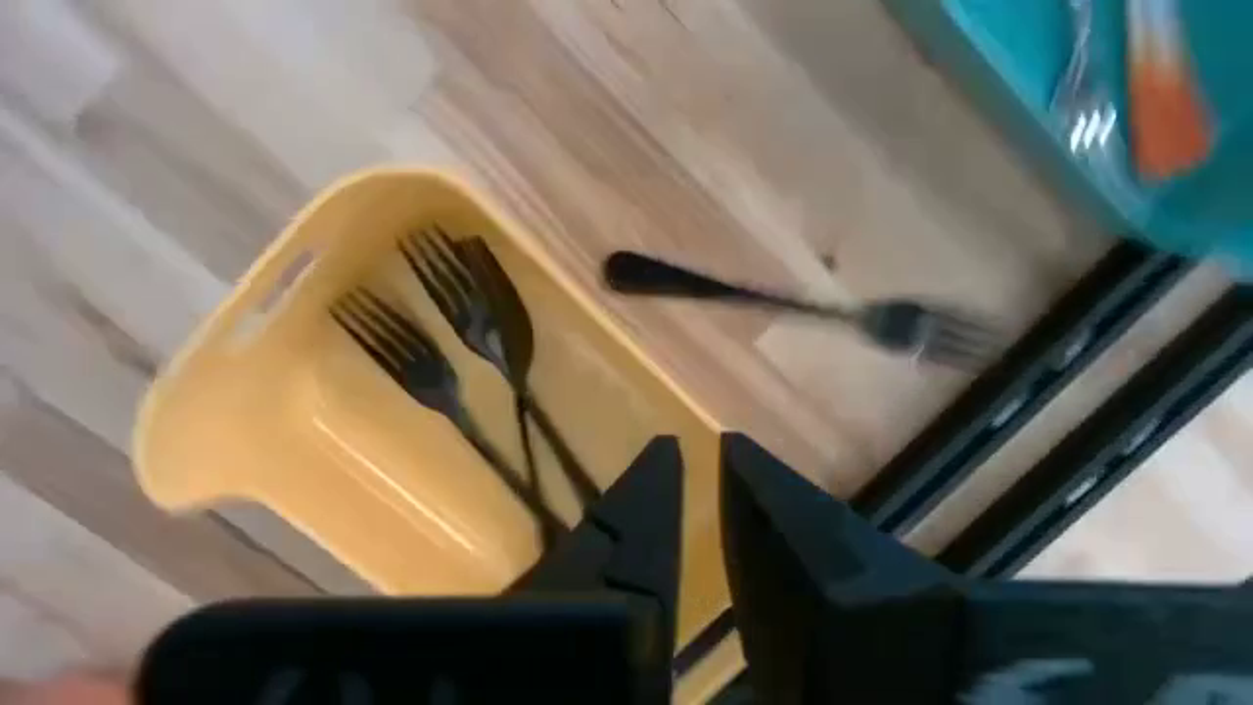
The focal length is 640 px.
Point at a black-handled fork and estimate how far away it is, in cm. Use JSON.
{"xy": [915, 329], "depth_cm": 28.5}
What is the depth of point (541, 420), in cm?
28.2
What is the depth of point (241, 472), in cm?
23.5
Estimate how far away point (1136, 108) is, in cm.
26.3
